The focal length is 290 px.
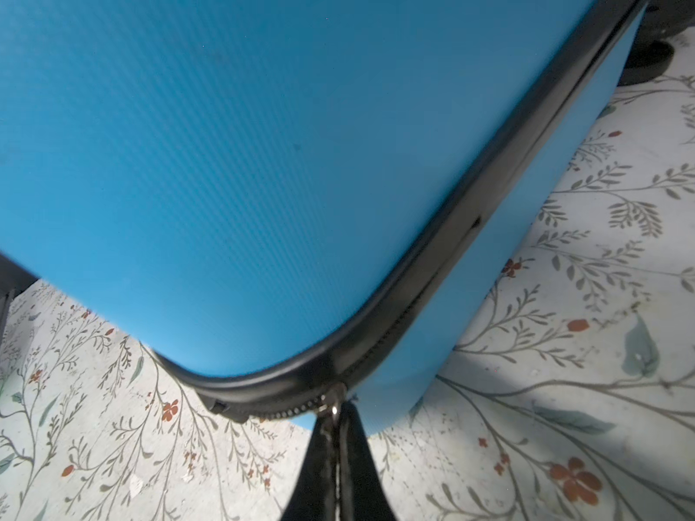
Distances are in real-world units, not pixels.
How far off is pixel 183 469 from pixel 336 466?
176 millimetres

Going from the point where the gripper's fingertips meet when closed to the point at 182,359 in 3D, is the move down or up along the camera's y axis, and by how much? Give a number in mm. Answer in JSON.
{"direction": "up", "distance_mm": 22}

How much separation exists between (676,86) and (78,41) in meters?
0.367

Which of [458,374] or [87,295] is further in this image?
[458,374]

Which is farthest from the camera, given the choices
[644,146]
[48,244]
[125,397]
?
[125,397]

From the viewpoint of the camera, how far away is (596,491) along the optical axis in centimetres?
12.1

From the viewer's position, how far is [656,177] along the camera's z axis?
19.4 cm

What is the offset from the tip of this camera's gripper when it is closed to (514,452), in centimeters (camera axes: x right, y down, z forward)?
(8.0, 3.3, 4.1)

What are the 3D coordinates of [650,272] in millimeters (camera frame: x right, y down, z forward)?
(162, 6, 161)

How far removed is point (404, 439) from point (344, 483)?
10.5cm

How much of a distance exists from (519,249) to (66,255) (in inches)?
8.68

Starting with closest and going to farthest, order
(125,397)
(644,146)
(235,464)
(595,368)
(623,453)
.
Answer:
(623,453)
(595,368)
(235,464)
(644,146)
(125,397)

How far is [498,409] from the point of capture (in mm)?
148

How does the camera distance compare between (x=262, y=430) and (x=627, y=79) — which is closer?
(x=262, y=430)

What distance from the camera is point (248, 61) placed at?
0.044 m

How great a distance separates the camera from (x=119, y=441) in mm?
221

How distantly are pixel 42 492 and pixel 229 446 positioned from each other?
16.9 centimetres

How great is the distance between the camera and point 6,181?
0.146ft

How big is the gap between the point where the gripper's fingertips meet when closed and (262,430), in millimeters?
116

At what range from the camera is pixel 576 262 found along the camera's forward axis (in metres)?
0.179

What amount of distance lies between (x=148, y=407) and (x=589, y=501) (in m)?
0.279

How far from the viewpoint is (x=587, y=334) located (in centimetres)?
15.4

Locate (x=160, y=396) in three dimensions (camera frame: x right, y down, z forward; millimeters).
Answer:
(-151, 103, 233)

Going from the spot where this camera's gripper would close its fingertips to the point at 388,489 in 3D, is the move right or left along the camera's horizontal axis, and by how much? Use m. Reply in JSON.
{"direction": "right", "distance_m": 0.024}

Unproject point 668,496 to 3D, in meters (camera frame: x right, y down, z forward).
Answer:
(0.119, 0.082, 0.114)

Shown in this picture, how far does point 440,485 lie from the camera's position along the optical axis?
0.138m

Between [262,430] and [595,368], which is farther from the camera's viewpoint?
[262,430]
